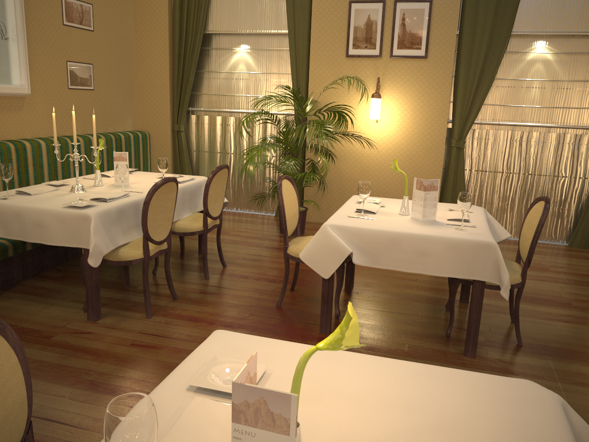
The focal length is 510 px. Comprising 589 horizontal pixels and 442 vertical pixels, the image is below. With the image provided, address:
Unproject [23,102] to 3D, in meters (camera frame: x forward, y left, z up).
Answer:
(4.97, 2.64, 1.16)

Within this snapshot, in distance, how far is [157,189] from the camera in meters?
3.33

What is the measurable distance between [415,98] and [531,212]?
9.19ft

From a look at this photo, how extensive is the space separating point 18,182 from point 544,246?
5529mm

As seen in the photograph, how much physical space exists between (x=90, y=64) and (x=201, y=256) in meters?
2.74

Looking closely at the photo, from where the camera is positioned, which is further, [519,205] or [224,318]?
[519,205]

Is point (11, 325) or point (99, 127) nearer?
point (11, 325)

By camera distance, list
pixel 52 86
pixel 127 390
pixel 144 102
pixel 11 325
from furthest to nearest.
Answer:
pixel 144 102 → pixel 52 86 → pixel 11 325 → pixel 127 390

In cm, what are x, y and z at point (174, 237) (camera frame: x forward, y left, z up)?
(551, 129, -18)

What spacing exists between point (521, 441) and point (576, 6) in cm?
557

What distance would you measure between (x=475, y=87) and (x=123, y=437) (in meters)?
5.66

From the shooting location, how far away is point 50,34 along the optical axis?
521cm

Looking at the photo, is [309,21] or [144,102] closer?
[309,21]

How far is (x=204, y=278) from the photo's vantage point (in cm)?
432

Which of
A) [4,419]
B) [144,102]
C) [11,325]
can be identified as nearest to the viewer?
[4,419]

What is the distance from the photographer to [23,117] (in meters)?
4.98

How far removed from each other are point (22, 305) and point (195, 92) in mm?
3946

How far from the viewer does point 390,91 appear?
5.91 metres

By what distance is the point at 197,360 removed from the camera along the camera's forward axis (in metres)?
1.45

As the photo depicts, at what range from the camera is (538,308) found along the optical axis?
394 cm

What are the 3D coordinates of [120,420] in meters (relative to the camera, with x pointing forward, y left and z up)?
(0.81, 0.28, -0.32)

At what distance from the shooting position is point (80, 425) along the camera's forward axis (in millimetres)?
2345

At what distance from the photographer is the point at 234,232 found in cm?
582
